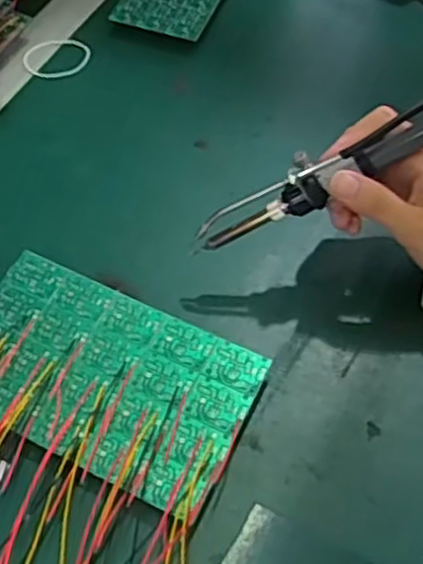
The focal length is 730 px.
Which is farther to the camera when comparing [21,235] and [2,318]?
[21,235]

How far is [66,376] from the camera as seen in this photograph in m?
0.426

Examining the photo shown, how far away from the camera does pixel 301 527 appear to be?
397 millimetres

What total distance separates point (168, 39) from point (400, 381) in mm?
321

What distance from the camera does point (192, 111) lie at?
0.544 metres

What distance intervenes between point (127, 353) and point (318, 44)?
31.3 cm

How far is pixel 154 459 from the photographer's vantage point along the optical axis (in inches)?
15.81

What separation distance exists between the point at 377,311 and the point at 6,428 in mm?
233

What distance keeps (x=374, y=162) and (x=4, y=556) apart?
0.286 m

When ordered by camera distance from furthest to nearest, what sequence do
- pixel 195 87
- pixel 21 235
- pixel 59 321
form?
pixel 195 87, pixel 21 235, pixel 59 321

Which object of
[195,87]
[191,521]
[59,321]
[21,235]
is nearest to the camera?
[191,521]

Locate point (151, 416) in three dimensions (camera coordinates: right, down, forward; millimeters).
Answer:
(-34, 75, 414)

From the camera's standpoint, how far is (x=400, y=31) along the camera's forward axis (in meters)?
0.591

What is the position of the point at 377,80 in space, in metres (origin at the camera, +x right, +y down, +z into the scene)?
(0.128, -0.156, 0.569)

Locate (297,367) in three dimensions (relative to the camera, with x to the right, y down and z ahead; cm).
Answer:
(5.1, 5.1, 44.3)

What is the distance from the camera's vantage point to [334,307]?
46.6 centimetres

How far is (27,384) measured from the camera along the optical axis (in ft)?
1.392

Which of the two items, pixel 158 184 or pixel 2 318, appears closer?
pixel 2 318

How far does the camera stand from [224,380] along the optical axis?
424mm

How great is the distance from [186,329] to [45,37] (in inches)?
12.01

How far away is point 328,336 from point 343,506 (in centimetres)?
9.9

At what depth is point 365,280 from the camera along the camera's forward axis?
1.561ft

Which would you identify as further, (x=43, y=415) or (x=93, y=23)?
(x=93, y=23)
